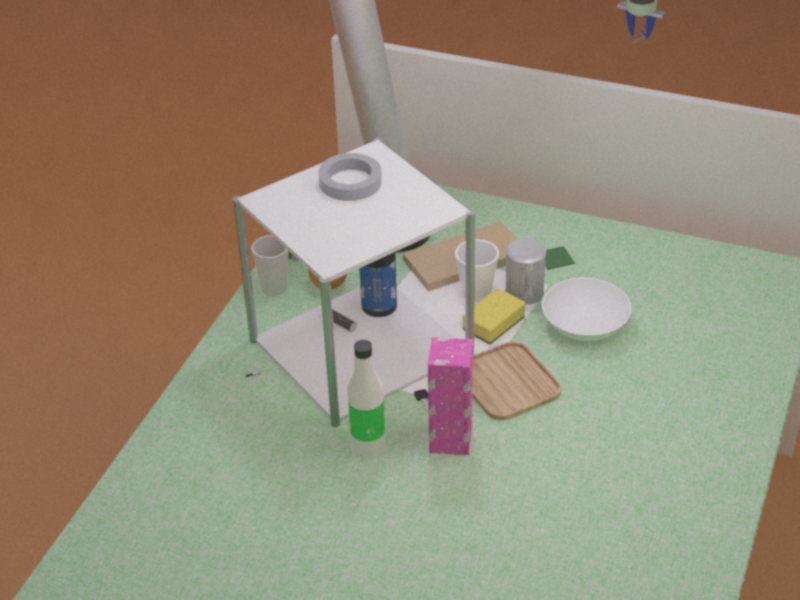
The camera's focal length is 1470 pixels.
Seen from the camera, which is farther off, the spot at [326, 279] or the spot at [72, 375]? Reply in plain English. My answer is the spot at [72, 375].
From the camera, how far is the tray at [511, 381]? No need to be exact. Reply in plain English. Somewhere near 2.6 m.
What's the range from the camera to the battery at [343, 321]? No need to be exact. Reply in plain English. It's roughly 2.7 m from the lens.
In terms of distance from the camera, does the spot at [602, 208] exceed the spot at [466, 386]? Write 1 for yes and 0 for no. 1
Camera distance of the sponge at [496, 315]? No need to be exact. Reply in plain English. Looks like 2.7 m.
Depth reading at the spot at [723, 268]? No need to be exact. Reply in plain English. It's 2.9 m away.
Determine whether the spot at [239, 329] is located at a distance greater than 5.8 m from the camera. Write 1 for yes and 0 for no. 0
